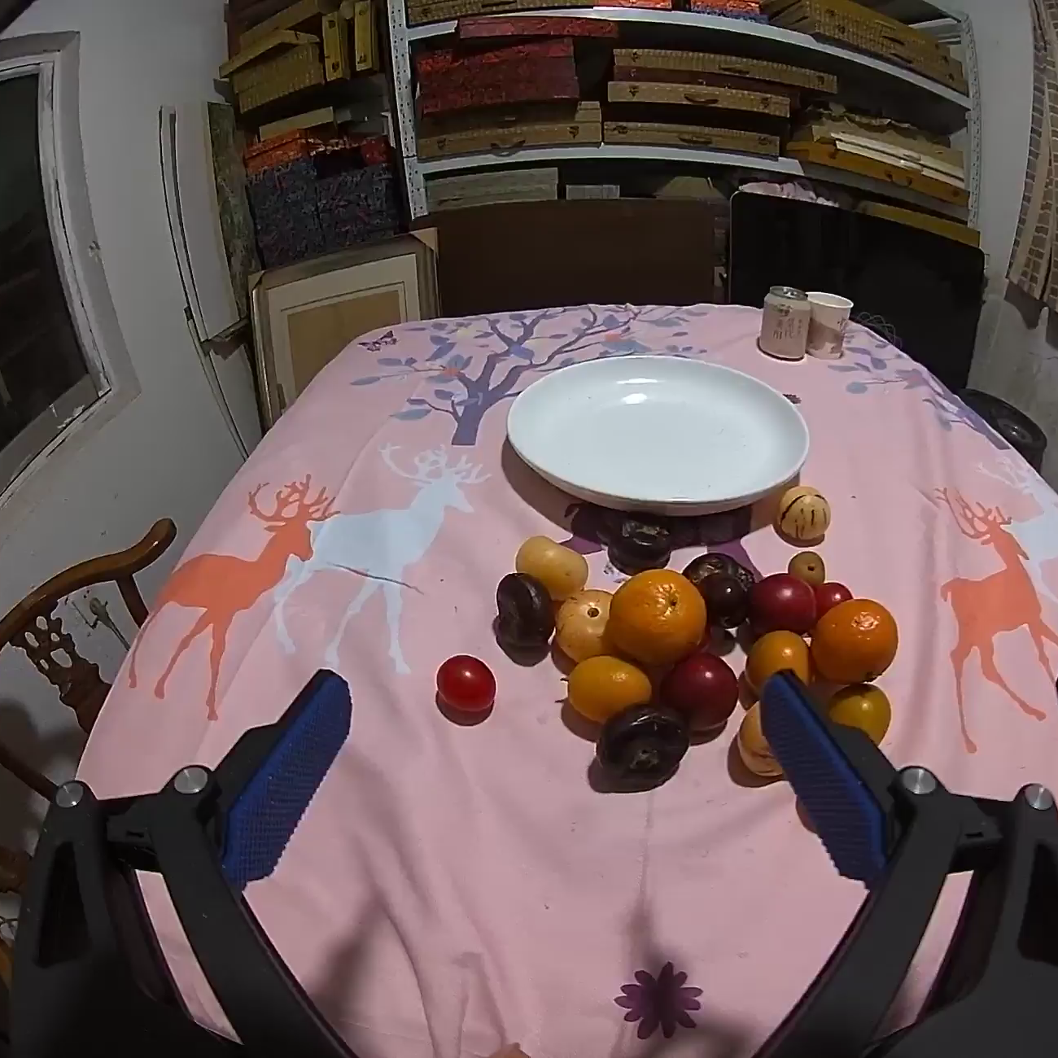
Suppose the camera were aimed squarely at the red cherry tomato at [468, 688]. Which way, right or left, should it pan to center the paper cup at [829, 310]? right
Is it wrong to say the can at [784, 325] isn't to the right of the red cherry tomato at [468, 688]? yes
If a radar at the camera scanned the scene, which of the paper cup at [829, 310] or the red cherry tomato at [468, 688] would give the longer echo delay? the paper cup
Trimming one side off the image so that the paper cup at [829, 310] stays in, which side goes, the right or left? left
